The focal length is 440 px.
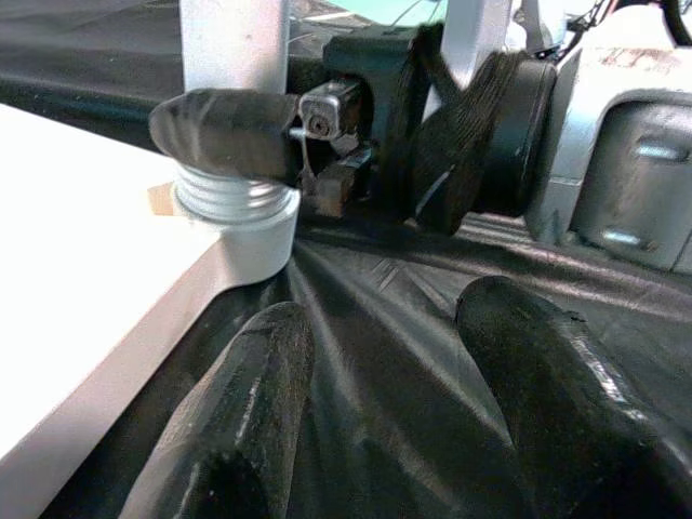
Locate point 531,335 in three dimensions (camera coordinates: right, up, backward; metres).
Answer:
(0.030, -0.013, -0.073)

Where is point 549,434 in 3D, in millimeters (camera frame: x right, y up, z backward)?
(30, -27, -67)

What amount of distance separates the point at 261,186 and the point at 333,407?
85mm

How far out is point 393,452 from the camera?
5.89 inches

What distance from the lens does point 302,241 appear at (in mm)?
232

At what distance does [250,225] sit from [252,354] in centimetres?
11.1

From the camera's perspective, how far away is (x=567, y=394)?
2.48 inches

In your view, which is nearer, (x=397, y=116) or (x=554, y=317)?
(x=554, y=317)

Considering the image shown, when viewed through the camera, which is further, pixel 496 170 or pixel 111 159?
pixel 111 159

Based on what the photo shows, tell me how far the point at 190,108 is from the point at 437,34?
0.074 m

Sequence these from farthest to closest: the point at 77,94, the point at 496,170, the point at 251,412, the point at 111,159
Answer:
1. the point at 77,94
2. the point at 111,159
3. the point at 496,170
4. the point at 251,412

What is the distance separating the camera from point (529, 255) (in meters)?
0.250

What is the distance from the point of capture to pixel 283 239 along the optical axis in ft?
0.637

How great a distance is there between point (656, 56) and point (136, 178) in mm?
188

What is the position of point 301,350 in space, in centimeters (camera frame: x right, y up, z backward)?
(-1.0, -1.9, -8.9)

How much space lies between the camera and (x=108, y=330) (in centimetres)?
12.9

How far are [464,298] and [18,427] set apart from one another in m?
0.107

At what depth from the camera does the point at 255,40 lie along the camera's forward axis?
0.132 metres

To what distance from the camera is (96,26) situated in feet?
1.233

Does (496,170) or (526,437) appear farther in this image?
(496,170)

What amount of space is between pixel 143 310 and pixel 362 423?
0.273 ft

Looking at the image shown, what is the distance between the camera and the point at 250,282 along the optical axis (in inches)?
7.77

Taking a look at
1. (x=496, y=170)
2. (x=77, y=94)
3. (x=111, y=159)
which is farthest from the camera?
(x=77, y=94)
